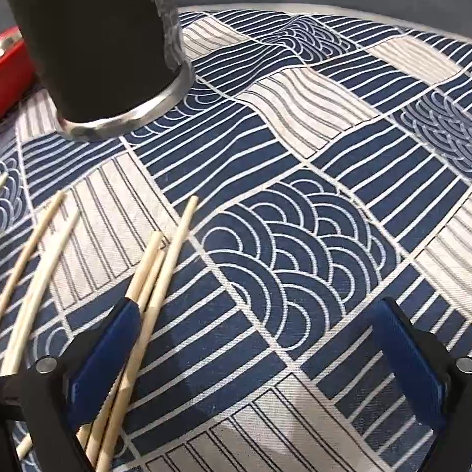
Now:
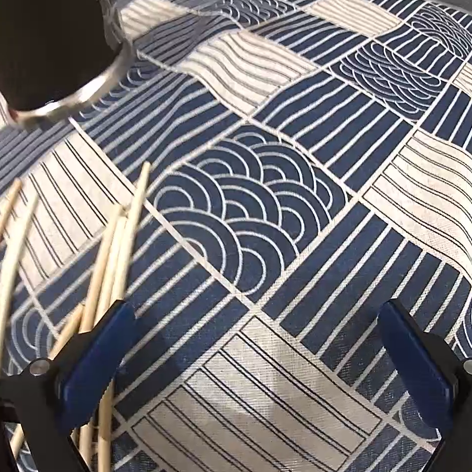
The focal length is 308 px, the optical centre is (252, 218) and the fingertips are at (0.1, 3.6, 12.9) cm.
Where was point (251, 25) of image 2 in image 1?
[314, 61]
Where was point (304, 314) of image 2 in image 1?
[343, 377]
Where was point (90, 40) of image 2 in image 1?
[147, 59]
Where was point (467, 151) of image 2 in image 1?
out of view
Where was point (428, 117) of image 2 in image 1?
out of view
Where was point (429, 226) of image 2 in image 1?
out of view
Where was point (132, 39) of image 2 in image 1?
[192, 62]
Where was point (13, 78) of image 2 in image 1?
[65, 86]
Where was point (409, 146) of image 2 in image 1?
[464, 208]
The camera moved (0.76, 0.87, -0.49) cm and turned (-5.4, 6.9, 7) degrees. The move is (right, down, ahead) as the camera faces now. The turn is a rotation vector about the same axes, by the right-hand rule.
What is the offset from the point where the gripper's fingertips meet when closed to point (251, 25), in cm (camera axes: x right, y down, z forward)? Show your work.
In image 1: (314, 61)
Lens distortion: too large to triangulate
Estimated depth ≈ 21.8 cm
Right of the camera ≈ -0.1 cm
Down from the camera ≈ -15.9 cm
From the fingertips = (right, down, depth) - fingertips = (-0.1, -15.9, 21.8) - (0.1, 3.6, 12.9) = (-0.2, -19.5, 8.9) cm
Between the fingers? no
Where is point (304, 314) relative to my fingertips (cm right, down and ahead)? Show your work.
In image 1: (343, 377)
Lens distortion: too large to triangulate
Estimated depth ≈ 11.9 cm
Right of the camera ≈ 2.1 cm
Down from the camera ≈ 3.9 cm
From the fingertips = (right, down, depth) - fingertips = (2.1, 3.9, 11.9) - (0.1, 3.6, 12.9) = (2.0, 0.3, -1.0) cm
Between the fingers? maybe
